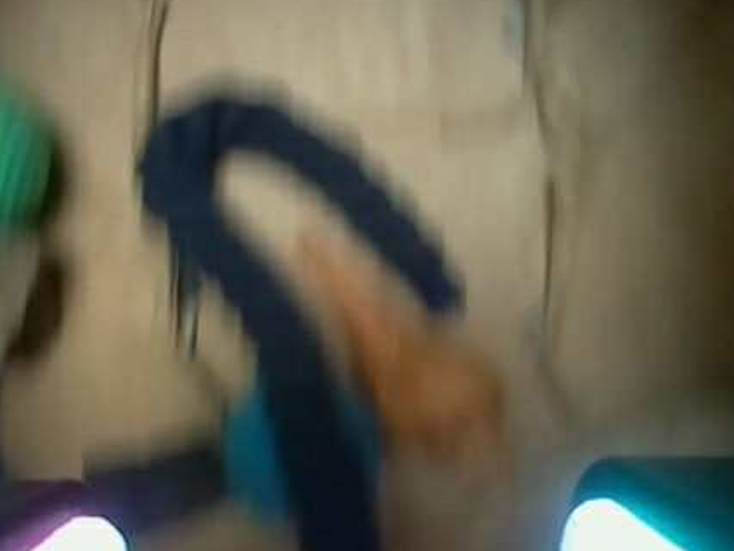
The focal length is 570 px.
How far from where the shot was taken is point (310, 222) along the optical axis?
15.5 centimetres

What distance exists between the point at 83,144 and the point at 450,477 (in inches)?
5.39

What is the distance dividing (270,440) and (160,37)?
114 millimetres

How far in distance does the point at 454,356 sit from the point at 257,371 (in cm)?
5.4

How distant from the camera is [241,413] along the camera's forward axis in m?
0.15

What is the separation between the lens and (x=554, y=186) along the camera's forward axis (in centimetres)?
15.5

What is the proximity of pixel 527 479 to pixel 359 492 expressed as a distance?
4.6 cm

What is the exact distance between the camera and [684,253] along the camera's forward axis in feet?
0.51

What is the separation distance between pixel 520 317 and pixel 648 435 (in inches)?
1.91

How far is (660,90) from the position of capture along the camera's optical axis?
0.15 m

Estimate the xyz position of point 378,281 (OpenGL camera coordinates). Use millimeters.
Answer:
(3, -2, -156)

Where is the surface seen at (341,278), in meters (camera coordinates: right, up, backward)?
(-0.007, -0.001, -0.156)

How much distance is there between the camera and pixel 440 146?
15.5 centimetres

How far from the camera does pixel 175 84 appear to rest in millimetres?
152

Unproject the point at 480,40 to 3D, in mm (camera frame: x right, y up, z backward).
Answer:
(29, 61, -153)

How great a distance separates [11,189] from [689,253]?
0.18 m

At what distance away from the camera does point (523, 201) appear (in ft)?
0.51

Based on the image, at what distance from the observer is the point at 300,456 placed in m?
0.16
